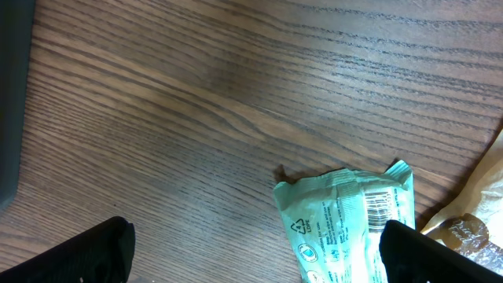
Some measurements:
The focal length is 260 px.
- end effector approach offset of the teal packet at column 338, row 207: 4 cm
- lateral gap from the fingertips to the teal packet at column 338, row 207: Right: 5 cm
